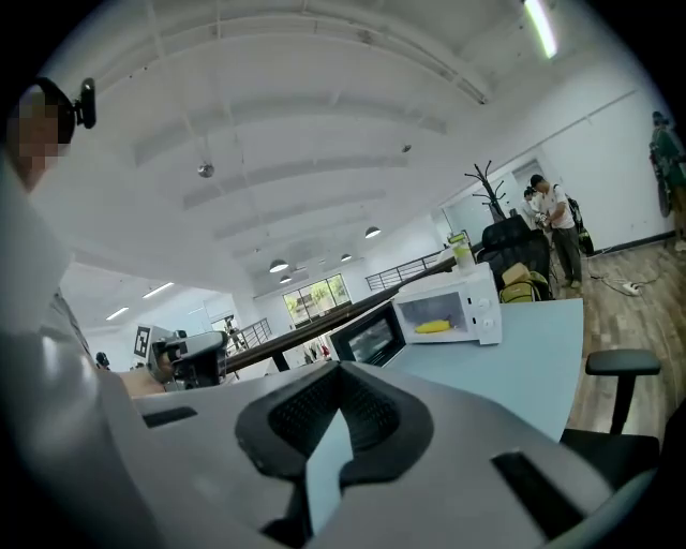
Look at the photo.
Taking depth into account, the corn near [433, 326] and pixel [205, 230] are 472 cm apart.
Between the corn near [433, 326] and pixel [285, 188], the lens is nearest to the corn near [433, 326].
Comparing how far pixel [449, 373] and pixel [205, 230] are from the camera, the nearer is pixel [449, 373].
